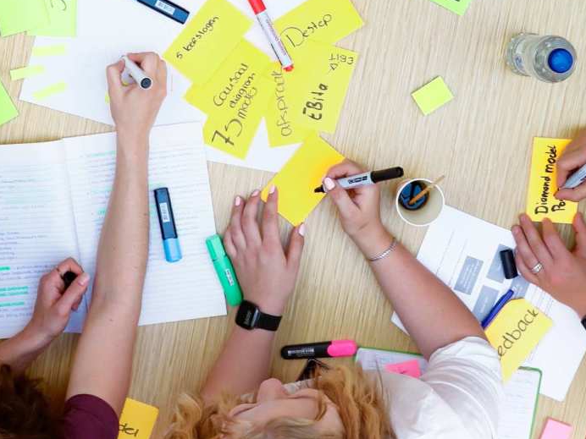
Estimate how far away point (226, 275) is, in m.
1.169
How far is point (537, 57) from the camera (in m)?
1.109
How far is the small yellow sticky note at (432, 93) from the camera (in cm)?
114.3
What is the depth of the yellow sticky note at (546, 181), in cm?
115.5
